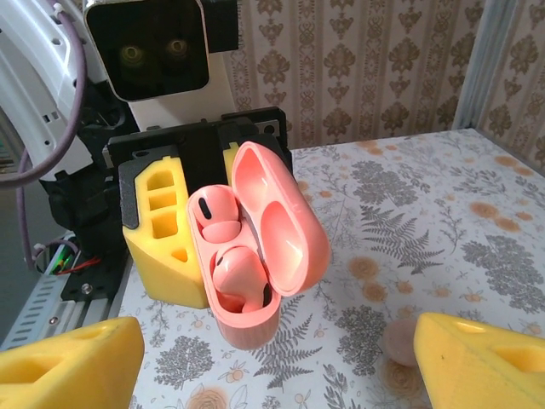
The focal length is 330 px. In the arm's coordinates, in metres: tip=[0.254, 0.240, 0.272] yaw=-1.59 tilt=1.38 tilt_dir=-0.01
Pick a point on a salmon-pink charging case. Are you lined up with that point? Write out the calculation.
Salmon-pink charging case: pixel (283, 229)
Where the gripper would land if it went straight down: (279, 331)
Gap right in the picture ~ 0.002 m
Gap up in the picture ~ 0.023 m
Picture right, in the arm's axes = (cos(yaw), sin(yaw)) = (cos(-1.59), sin(-1.59)) = (-0.019, -1.000)
Picture up, in the arm's axes = (-sin(yaw), cos(yaw)) = (1.000, -0.019)
Move = gap right * picture right + gap up * picture up = 0.002 * (-0.019, -1.000) + 0.023 * (1.000, -0.019) = (0.023, -0.002) m
Goal = tip + move = (0.254, 0.240) + (0.023, -0.002) = (0.277, 0.238) m
Length of the move = sqrt(0.023**2 + (-0.002)**2) = 0.023 m
Lined up (within 0.02 m)? 0.023 >= 0.02, so no
